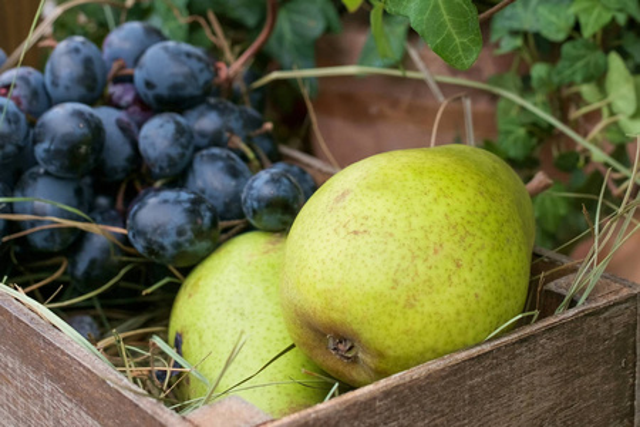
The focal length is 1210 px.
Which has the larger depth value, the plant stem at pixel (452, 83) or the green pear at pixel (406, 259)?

plant stem

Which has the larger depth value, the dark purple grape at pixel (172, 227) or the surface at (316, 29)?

surface at (316, 29)

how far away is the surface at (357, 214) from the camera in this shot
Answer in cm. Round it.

34

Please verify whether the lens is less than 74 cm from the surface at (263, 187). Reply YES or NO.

YES

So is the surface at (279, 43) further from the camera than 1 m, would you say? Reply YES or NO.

NO

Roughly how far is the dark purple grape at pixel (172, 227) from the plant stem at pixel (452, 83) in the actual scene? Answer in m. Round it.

0.17

